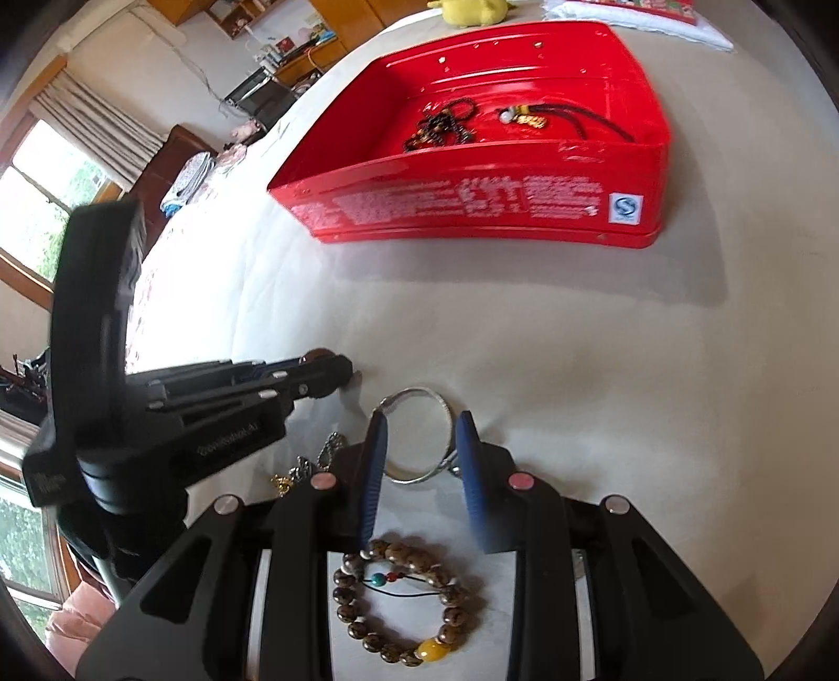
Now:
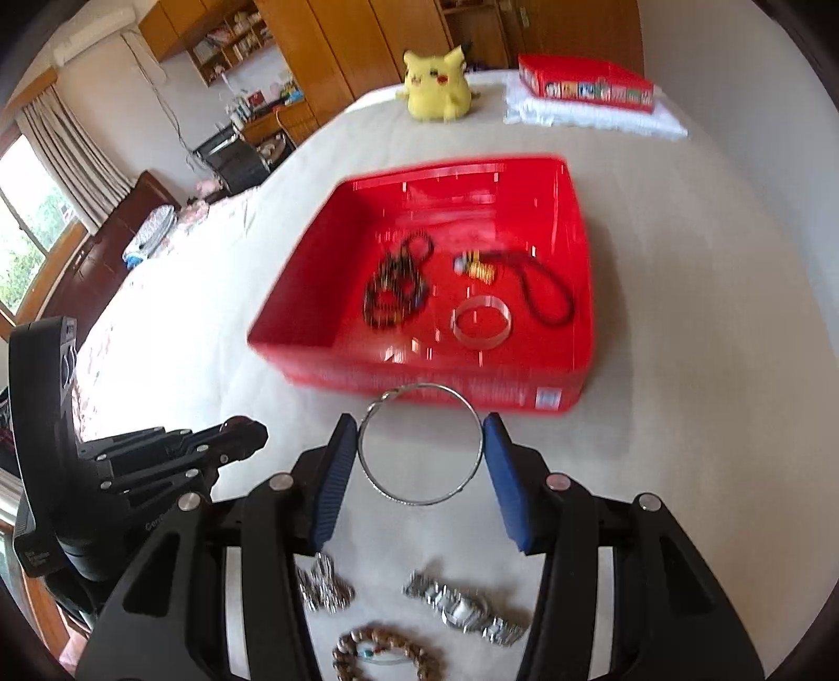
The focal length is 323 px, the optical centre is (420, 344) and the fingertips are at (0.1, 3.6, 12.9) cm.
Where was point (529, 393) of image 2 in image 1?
[601, 205]
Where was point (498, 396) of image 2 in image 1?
[562, 214]
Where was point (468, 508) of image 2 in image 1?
[530, 357]
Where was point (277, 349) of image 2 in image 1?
[303, 195]
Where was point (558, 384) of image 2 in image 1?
[636, 193]
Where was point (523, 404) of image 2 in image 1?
[593, 219]
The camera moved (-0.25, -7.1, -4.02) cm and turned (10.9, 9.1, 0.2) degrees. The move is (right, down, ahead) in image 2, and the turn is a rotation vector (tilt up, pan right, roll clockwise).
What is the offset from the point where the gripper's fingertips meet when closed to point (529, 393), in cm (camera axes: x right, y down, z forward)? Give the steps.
Same point in image 1: (601, 205)
Lens distortion: too large to triangulate
Estimated depth ~ 17.8 cm
Right of the camera ~ 6.3 cm
Down from the camera ~ 2.8 cm
From the fingertips = (right, down, depth) - fingertips = (6.3, 2.8, 17.8) - (0.1, 3.6, 12.9) = (6.2, -0.8, 4.9) cm
Between the fingers? no
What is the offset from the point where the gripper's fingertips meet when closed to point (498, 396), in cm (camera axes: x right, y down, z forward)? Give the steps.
Same point in image 1: (562, 214)
Lens distortion: too large to triangulate
Estimated depth ~ 19.2 cm
Right of the camera ~ 4.8 cm
Down from the camera ~ 3.2 cm
From the fingertips = (right, down, depth) - fingertips = (4.8, 3.2, 19.2) - (0.1, 3.6, 12.9) = (4.7, -0.4, 6.3) cm
Between the fingers? no
